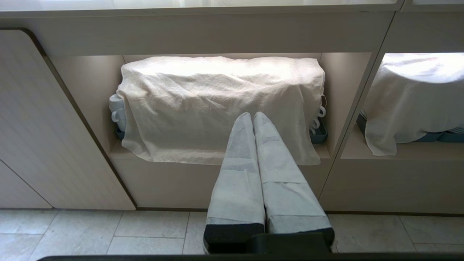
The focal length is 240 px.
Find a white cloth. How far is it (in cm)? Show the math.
Position in the image: (187, 94)
Endpoints: (125, 110), (318, 110)
Apparent size = 318 - 125 = 193 px
True size ≈ 67.4 cm
Distance from the camera = focal length × true size / apparent size = 240 × 67.4 / 193 = 83.8 cm
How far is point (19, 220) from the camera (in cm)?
113.0
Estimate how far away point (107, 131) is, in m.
0.853
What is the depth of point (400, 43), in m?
0.541
